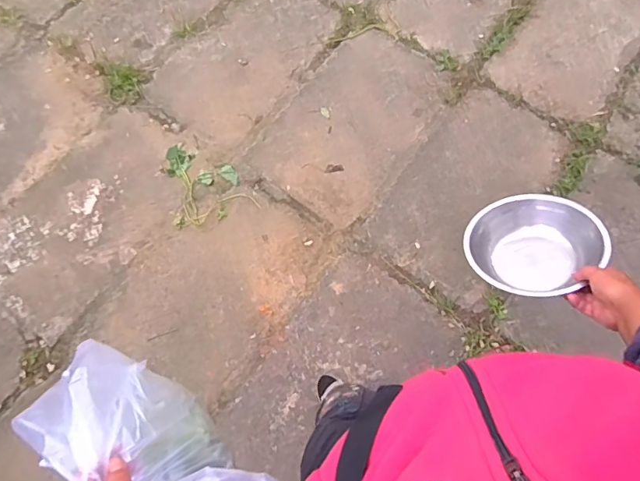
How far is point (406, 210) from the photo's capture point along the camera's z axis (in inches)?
61.73

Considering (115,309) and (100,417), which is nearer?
(100,417)

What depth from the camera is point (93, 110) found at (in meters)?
1.864

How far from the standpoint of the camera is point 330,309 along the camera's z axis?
1.492 meters

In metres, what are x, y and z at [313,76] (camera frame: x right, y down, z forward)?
(-0.022, -0.654, 1.801)

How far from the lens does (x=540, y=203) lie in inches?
30.26

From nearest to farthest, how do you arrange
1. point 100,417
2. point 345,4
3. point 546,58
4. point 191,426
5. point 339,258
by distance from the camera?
point 100,417, point 191,426, point 339,258, point 546,58, point 345,4

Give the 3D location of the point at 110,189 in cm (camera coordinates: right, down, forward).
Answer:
(-74.9, -18.7, 173.5)

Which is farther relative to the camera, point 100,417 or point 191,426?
point 191,426

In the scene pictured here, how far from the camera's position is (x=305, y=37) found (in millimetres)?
1892

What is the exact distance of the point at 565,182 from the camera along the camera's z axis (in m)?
1.534

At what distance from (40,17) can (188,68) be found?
73.9 centimetres

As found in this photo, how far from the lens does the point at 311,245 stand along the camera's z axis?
1575 millimetres

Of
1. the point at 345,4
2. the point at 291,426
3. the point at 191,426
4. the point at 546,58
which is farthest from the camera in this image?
the point at 345,4

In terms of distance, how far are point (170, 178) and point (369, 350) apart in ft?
3.105

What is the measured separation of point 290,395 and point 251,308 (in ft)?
0.987

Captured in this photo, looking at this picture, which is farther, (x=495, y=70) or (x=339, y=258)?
(x=495, y=70)

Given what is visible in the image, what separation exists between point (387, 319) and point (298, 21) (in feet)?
4.266

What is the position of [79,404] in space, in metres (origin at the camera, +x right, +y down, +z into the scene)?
(-0.237, 0.162, 0.495)

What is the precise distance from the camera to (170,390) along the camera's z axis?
59.2cm

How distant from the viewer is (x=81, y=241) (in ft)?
5.490

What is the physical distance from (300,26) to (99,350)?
1694 mm

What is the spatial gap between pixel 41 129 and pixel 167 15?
0.693m
